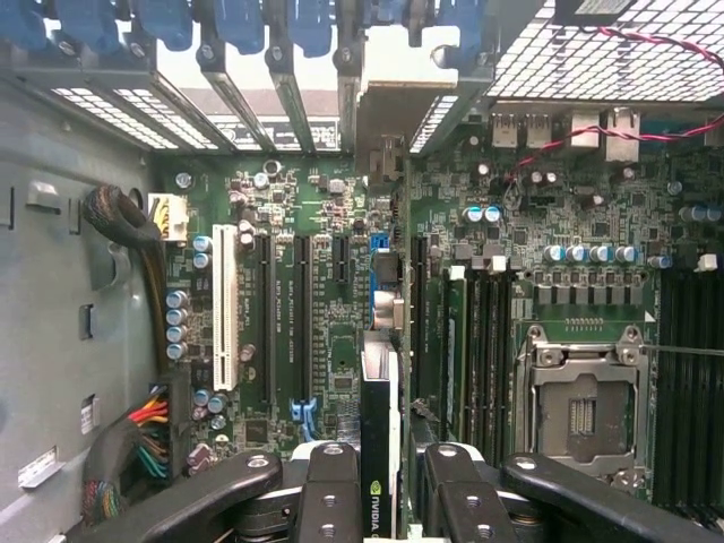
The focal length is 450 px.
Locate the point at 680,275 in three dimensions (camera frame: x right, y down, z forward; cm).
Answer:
(17.7, -0.1, 24.4)

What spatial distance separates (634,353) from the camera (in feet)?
0.80

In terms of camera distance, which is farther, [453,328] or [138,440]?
[453,328]

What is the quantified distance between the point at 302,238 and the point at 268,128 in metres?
0.06

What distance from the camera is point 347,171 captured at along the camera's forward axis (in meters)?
0.24

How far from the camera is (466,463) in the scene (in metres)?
0.10

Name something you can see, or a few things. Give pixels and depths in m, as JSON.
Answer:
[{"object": "motherboard", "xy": [284, 225], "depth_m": 0.242}]

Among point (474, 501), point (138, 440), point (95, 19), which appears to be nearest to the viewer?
point (474, 501)

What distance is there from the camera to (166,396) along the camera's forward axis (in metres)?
0.22

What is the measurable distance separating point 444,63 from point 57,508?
204 mm

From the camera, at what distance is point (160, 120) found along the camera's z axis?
178mm

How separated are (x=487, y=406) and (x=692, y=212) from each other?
0.15 metres

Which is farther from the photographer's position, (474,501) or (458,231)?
(458,231)

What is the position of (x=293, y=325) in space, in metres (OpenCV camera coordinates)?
(-0.037, 0.026, 0.242)

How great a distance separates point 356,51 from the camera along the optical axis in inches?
5.08

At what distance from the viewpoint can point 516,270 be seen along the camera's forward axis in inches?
9.01

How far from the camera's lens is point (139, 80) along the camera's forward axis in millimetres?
136

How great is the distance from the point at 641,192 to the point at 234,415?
0.26 m
